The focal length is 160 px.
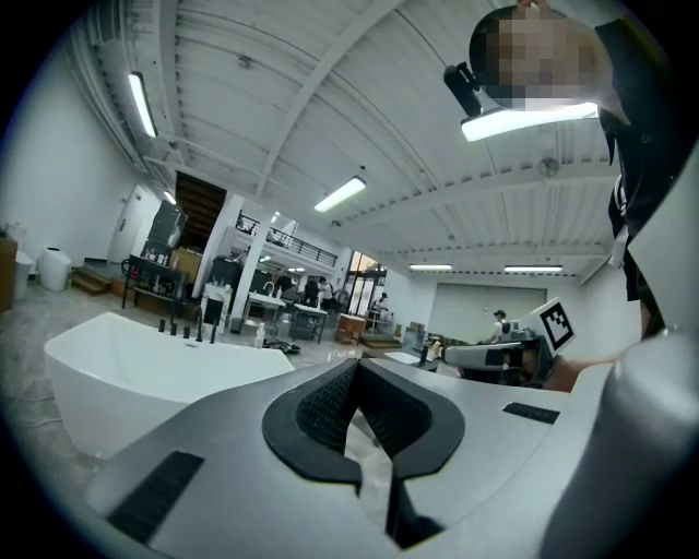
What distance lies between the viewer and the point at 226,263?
9.424 feet

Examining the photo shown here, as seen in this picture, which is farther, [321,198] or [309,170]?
[321,198]

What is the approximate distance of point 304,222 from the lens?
366.0 centimetres

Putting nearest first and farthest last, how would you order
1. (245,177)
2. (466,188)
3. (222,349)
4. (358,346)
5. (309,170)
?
(222,349) < (466,188) < (309,170) < (245,177) < (358,346)

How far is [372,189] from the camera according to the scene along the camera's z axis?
7.790 feet

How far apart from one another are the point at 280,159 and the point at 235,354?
257.9 centimetres

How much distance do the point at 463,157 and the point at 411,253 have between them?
10.432ft

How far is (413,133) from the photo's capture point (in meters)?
1.312

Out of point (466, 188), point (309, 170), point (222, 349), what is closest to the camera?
point (222, 349)

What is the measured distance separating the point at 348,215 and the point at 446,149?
89.07 inches

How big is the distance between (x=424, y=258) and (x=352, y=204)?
2421mm

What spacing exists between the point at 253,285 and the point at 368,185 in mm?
2911

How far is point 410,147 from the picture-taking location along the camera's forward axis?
4.903 feet

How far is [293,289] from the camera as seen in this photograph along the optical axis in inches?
167.12

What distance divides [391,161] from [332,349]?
3.650m

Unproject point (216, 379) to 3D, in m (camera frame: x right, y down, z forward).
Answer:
(-0.727, 0.536, 0.643)

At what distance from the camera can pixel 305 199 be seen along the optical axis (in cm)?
302.5

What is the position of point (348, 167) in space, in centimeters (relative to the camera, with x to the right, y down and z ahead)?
(-7.3, -153.3, 203.0)

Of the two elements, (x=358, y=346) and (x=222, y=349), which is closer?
(x=222, y=349)

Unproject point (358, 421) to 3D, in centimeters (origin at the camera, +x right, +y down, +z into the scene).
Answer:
(4.5, 143.6, 134.5)

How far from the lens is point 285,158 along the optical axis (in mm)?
2015

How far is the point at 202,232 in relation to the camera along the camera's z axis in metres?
3.211

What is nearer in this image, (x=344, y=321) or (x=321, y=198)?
(x=321, y=198)
